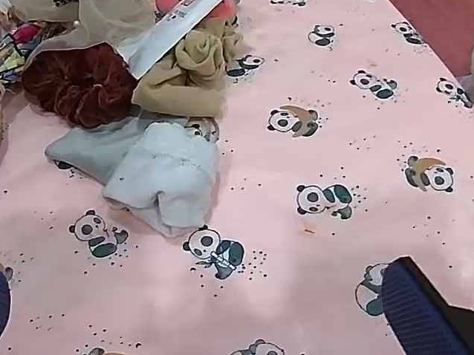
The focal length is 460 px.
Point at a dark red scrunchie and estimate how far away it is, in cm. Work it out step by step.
Pixel: (85, 85)
Edge pixels: (74, 49), (84, 127)
Apparent span = √((84 - 74)² + (127 - 49)²) = 79 px
Real span ≈ 5.7 cm
Distance from the camera = focal length · real span / apparent span = 460 · 5.7 / 79 = 33.2 cm
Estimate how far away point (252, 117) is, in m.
0.33
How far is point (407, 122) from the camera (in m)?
0.31
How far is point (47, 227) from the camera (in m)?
0.28
